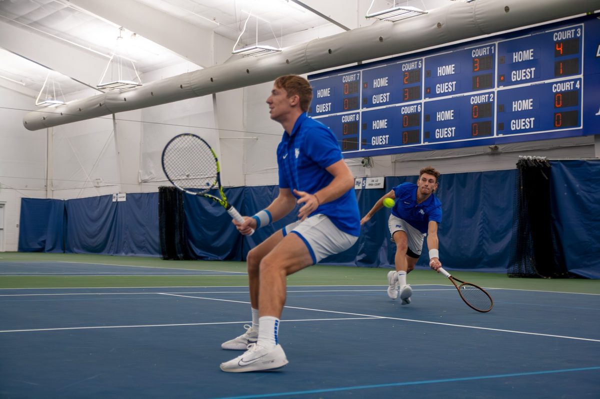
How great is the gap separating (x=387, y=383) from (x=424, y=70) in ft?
41.6

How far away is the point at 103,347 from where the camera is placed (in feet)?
13.7

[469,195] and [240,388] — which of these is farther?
[469,195]

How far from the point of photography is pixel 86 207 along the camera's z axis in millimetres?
27578

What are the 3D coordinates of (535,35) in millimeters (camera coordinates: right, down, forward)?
(4530, -3158, 13406)

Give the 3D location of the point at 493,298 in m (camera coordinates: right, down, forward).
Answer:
(2.41, 1.23, 8.68)

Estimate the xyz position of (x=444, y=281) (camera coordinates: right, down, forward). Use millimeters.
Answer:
(2631, 1491, 12656)

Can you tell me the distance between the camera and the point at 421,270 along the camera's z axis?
17281 millimetres

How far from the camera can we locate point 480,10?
13.5 metres

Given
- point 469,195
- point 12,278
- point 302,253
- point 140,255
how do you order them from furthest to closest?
point 140,255
point 469,195
point 12,278
point 302,253

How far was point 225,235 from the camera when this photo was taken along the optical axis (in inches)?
858

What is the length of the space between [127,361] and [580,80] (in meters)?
11.1

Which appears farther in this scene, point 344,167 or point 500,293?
point 500,293

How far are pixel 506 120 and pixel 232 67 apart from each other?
8.09m

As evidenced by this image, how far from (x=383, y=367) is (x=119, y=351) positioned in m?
1.54

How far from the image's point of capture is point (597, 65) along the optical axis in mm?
12430

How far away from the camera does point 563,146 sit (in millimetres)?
14891

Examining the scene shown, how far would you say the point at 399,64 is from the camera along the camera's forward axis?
15.7 m

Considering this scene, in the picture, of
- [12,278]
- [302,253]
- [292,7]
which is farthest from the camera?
[292,7]

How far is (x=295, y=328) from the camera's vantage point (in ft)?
17.7

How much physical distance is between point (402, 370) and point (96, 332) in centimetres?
229

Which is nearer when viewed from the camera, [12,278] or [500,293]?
[500,293]

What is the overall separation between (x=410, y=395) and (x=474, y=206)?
13.4 m
